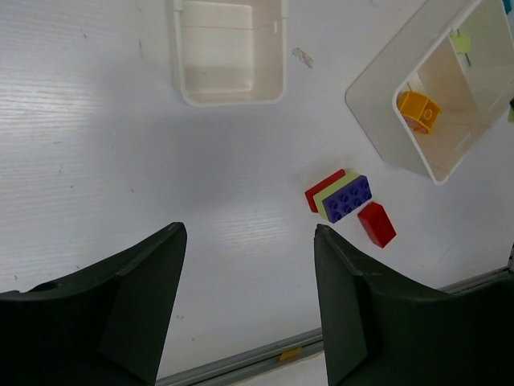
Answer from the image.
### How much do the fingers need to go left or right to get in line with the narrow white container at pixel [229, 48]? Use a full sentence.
Measured left/right from the fingertips, the narrow white container at pixel [229, 48] sits 2.4 centimeters left.

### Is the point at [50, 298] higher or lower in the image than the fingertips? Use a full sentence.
In the image, the point at [50, 298] appears lower than the fingertips.

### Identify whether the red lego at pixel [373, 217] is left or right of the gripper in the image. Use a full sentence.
Measured against the claw, the red lego at pixel [373, 217] lies right.

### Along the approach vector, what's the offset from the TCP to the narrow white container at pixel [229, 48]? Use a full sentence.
The gripper's remaining advance to be level with the narrow white container at pixel [229, 48] is 23.4 centimeters.

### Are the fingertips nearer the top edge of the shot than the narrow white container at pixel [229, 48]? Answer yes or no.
No.

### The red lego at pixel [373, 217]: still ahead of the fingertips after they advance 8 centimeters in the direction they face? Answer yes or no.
yes

